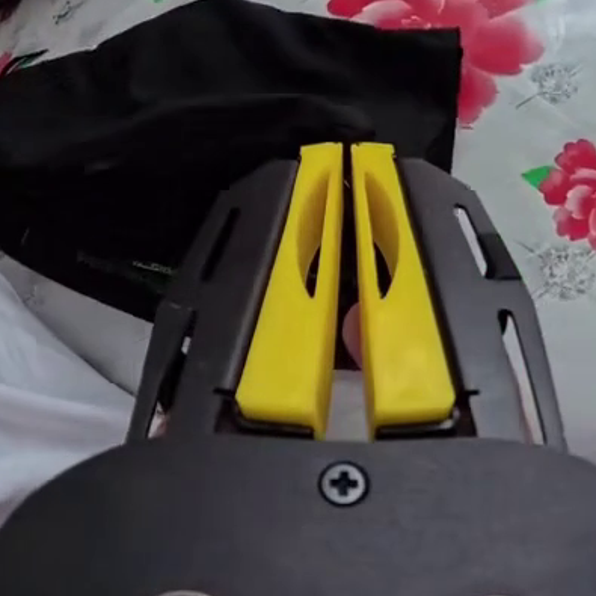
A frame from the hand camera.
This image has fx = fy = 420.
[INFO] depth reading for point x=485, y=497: 5 centimetres
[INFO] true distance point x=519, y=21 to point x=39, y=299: 49 centimetres
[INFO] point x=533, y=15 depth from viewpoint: 22 centimetres
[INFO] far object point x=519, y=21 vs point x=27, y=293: Point x=27, y=293
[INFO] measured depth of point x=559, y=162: 22 centimetres
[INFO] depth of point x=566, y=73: 21 centimetres
